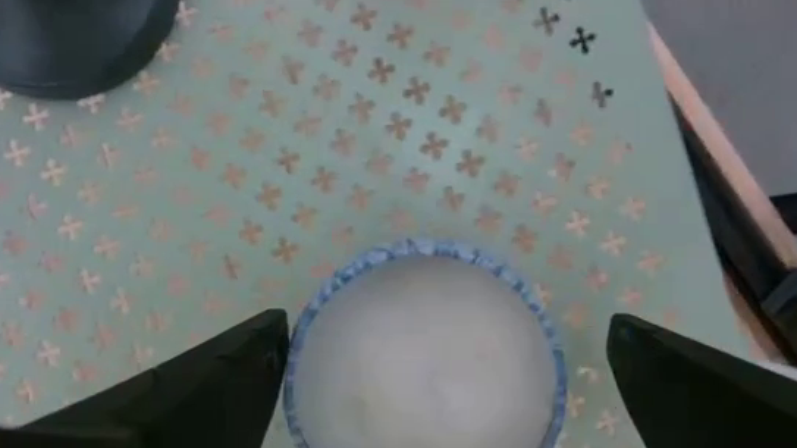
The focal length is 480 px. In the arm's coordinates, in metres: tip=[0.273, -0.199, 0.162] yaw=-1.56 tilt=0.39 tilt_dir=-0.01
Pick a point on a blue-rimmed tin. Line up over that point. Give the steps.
Blue-rimmed tin: at (424, 373)
Going straight down, the gripper lands at: (449, 329)
Error right in the picture ≈ -0.006 m
Error up in the picture ≈ -0.011 m
Picture right, in the arm's axes = (cos(yaw), sin(yaw)) = (cos(-1.56), sin(-1.56)) = (0.011, -1.000)
Picture up, in the arm's axes = (-sin(yaw), cos(yaw)) = (1.000, 0.011)
Move = error right × picture right + error up × picture up = -0.006 × (0.011, -1.000) + (-0.011) × (1.000, 0.011) = (-0.011, 0.006) m
New position = tip + move = (0.273, -0.199) + (-0.011, 0.006) = (0.262, -0.193) m
Length of the move = √((-0.011)² + 0.006²) = 0.013 m
Lined up to begin with (within 0.02 m)? 0.013 < 0.02, so yes
